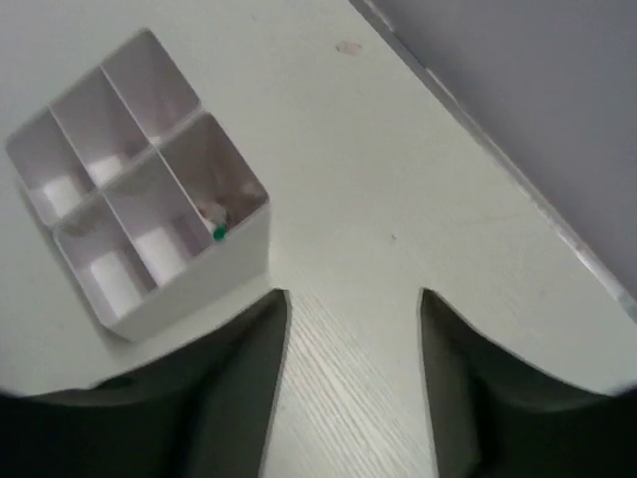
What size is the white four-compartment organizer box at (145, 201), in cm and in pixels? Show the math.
Real size ≈ 21.1 cm
Endpoints: (70, 88), (211, 300)
Size in pixels = sqrt((211 - 70)^2 + (300 - 88)^2) = 255 px
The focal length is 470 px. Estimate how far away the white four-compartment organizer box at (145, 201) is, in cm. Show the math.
Distance = focal length * real size / size in pixels = 470 * 21.1 / 255 = 38.9 cm
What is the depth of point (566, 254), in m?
0.531
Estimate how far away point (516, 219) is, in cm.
53.6
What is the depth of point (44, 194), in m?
0.435
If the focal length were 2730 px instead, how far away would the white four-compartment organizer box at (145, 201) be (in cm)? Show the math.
Distance = focal length * real size / size in pixels = 2730 * 21.1 / 255 = 225.9 cm
